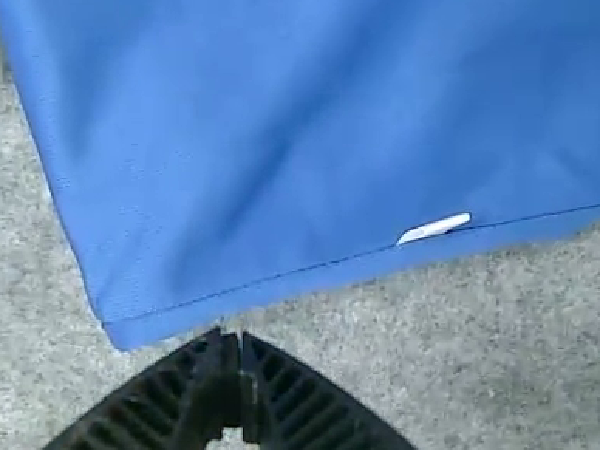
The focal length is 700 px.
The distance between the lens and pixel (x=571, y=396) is 240 mm.
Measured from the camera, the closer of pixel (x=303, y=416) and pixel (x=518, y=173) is pixel (x=303, y=416).
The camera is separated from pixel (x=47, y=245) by 219 mm.
